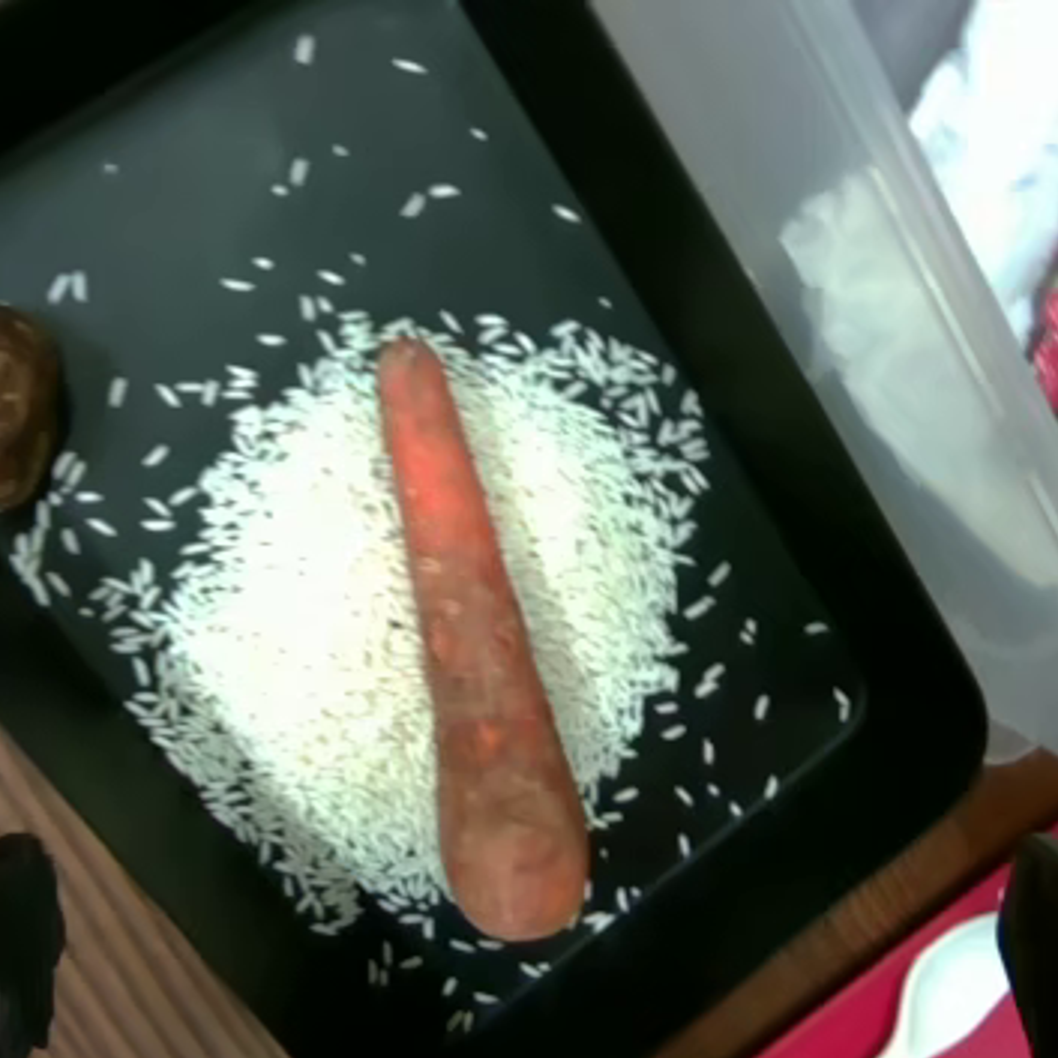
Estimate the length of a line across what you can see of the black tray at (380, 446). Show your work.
True span ≈ 18.8 cm
Edge pixels: (20, 742), (692, 191)
Span in the image = √((692 - 20)² + (742 - 191)²) = 869 px
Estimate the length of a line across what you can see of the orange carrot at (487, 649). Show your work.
True span ≈ 12.7 cm
Edge pixels: (454, 404), (527, 939)
Span in the image = √((527 - 454)² + (939 - 404)²) = 540 px
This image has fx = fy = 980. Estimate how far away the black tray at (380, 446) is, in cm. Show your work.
Depth = focal length · true span / span in the image = 980 · 18.8 / 869 = 21.2 cm
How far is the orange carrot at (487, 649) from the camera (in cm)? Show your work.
Depth = focal length · true span / span in the image = 980 · 12.7 / 540 = 23.0 cm
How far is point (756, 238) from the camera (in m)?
0.22
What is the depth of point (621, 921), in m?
0.28
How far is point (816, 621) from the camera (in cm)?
28.0
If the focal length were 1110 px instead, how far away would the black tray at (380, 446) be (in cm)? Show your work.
Depth = focal length · true span / span in the image = 1110 · 18.8 / 869 = 24.0 cm
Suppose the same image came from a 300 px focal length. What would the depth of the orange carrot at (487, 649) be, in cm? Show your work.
Depth = focal length · true span / span in the image = 300 · 12.7 / 540 = 7.1 cm
